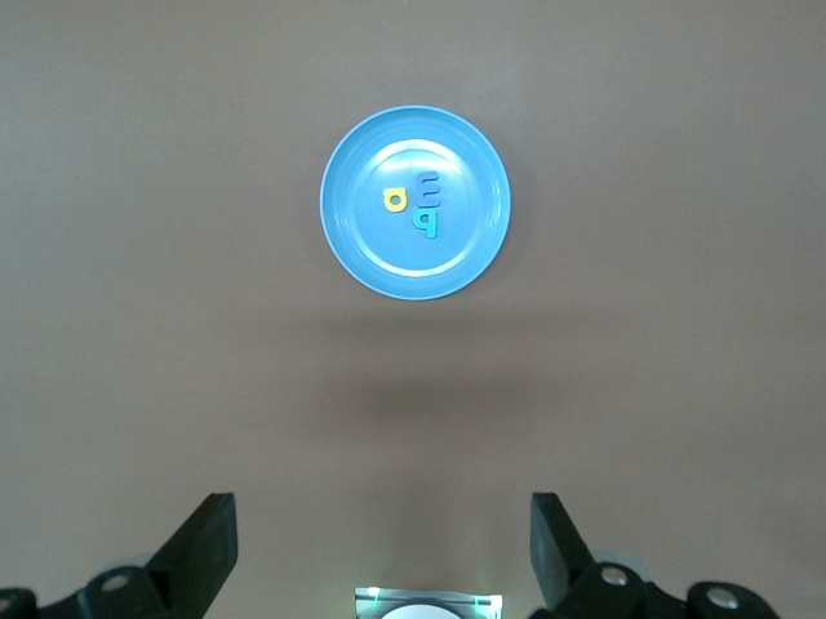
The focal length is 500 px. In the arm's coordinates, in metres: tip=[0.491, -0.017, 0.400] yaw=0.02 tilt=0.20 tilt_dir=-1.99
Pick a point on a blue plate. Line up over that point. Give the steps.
Blue plate: at (414, 186)
Spot straight below the gripper: (436, 277)
Gap right in the image: about -0.022 m
Gap up in the image: about 0.096 m
Image right, in the arm's axes = (cos(yaw), sin(yaw)) = (cos(0.02), sin(0.02)) = (1.000, 0.020)
Image up, in the arm's axes = (-sin(yaw), cos(yaw)) = (-0.020, 1.000)
Move = gap right * image right + gap up * image up = -0.022 * (1.000, 0.020) + 0.096 * (-0.020, 1.000) = (-0.024, 0.096) m
New position = tip + move = (0.491, -0.017) + (-0.024, 0.096) = (0.467, 0.079) m
Distance to move = sqrt((-0.024)^2 + 0.096^2) = 0.099 m
Lined up before moving (within 0.02 m)? 0.099 >= 0.02, so no
